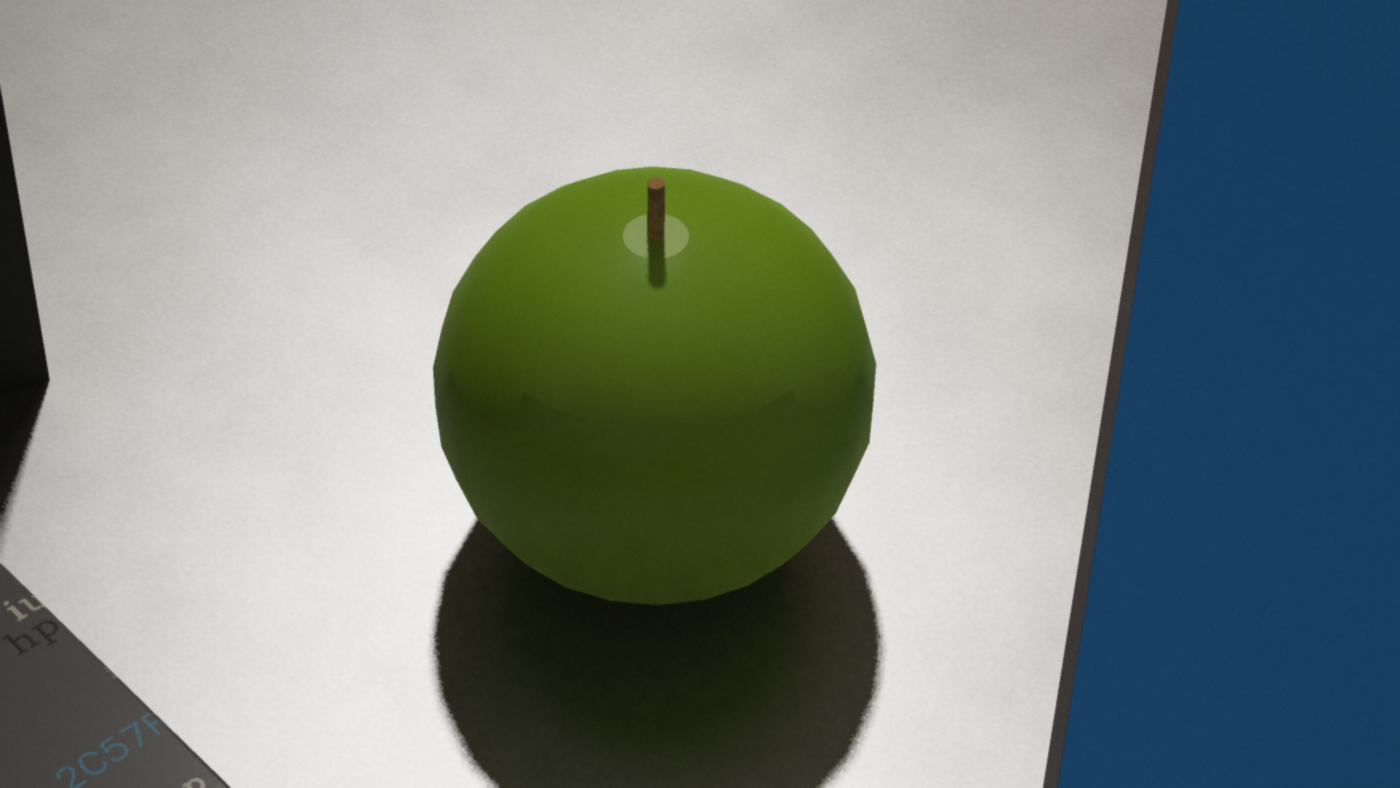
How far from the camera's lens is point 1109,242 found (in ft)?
1.946

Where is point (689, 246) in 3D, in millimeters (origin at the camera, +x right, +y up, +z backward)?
(-2, 21, -502)

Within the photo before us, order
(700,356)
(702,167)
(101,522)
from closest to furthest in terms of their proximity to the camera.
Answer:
(700,356), (101,522), (702,167)

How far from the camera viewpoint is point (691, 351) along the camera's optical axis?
1.621 feet

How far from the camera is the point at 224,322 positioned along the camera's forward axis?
57.7 cm

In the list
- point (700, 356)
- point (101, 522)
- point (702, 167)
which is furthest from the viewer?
point (702, 167)

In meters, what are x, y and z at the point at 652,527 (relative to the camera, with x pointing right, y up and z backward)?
(-0.007, -0.019, -0.499)

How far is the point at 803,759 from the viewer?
0.515 m

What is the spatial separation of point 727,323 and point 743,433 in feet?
0.051

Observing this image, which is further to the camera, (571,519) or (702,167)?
(702,167)

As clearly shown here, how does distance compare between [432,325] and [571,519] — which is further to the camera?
[432,325]

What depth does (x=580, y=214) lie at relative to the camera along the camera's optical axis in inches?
20.04

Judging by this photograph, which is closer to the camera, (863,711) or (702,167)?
(863,711)

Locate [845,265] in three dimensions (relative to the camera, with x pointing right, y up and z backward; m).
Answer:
(0.024, 0.021, -0.588)

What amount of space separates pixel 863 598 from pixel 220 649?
97mm

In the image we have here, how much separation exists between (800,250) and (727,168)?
0.315 feet

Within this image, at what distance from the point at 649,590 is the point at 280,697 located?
5.8 centimetres

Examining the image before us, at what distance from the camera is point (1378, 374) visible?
5.638ft

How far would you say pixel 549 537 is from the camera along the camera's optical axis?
50.6cm

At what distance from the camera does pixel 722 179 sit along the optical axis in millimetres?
520

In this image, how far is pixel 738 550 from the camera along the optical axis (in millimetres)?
507

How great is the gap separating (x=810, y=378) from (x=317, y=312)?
11.0 centimetres

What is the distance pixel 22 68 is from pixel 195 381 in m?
0.086
